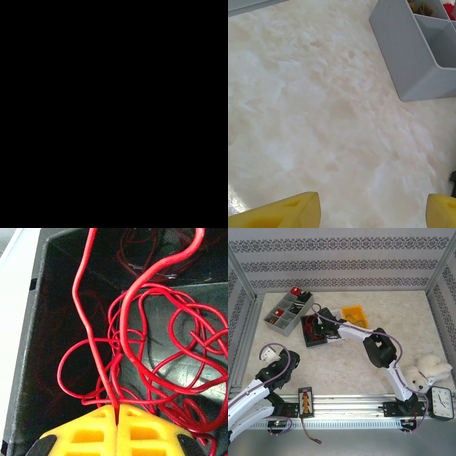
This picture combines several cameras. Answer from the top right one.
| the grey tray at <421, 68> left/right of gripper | right |
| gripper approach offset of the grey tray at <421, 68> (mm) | 194 |
